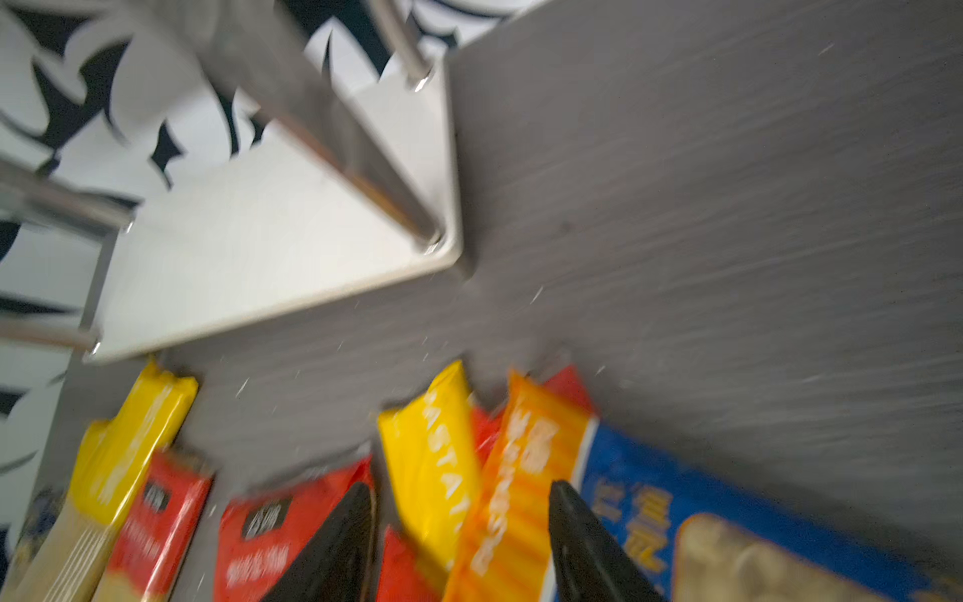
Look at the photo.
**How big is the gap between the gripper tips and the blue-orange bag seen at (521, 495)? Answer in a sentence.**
The separation between the fingertips and the blue-orange bag seen at (521, 495) measures 4.1 inches.

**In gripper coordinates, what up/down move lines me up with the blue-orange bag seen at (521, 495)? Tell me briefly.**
It's 3.2 inches down in the gripper's frame.

